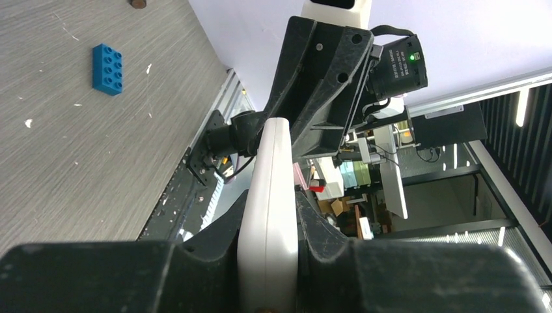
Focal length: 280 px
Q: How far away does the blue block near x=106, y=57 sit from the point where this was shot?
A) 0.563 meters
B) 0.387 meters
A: B
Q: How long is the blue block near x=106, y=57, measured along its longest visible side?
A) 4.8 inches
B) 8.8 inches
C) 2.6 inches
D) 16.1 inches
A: C
